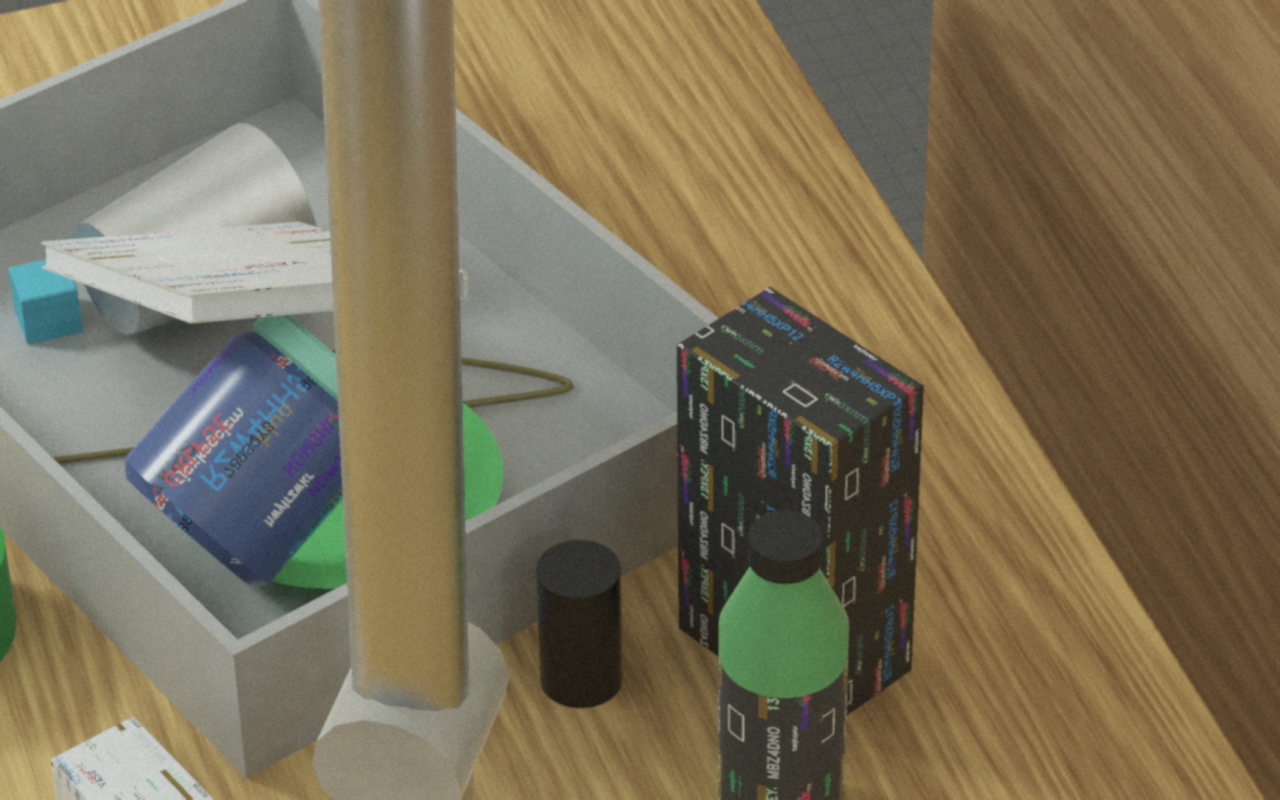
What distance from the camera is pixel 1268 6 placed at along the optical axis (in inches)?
80.18

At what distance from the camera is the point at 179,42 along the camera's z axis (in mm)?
2135

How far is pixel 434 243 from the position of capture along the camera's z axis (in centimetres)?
150.5

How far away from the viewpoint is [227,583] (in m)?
1.93

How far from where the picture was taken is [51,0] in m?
3.47

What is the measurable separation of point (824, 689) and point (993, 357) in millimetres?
827

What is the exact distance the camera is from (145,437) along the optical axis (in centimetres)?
186.8

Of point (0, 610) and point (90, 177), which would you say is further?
point (90, 177)

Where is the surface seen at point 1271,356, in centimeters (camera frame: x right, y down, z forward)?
(31.9, -2.2, 213.0)

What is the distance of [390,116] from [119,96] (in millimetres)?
693

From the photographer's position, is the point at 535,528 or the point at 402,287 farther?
the point at 535,528

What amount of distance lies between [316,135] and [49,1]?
1.34 m

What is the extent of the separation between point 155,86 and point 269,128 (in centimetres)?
7.3

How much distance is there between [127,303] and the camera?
6.625 ft

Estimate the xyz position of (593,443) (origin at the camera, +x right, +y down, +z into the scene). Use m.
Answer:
(-0.022, 0.021, 1.997)

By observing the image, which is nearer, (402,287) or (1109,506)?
(402,287)

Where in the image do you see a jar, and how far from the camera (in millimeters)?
[249, 450], 1838 millimeters

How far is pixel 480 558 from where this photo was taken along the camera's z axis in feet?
6.10

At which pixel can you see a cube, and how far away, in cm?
(44,302), 204.3 cm
